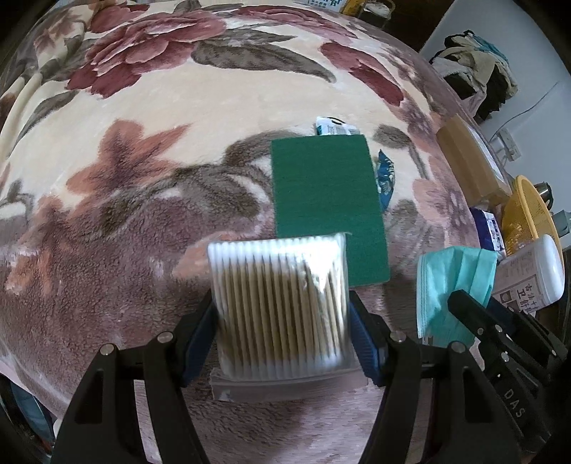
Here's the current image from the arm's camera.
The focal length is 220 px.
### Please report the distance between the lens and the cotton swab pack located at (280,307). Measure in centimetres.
about 10.1 cm

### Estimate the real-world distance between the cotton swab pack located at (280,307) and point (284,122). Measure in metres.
about 0.212 m

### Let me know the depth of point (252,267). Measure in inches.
about 4.1 in

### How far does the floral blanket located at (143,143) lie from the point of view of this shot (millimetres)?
about 199 mm

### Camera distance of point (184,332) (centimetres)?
about 7.7 cm

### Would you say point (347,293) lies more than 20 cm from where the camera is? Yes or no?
no

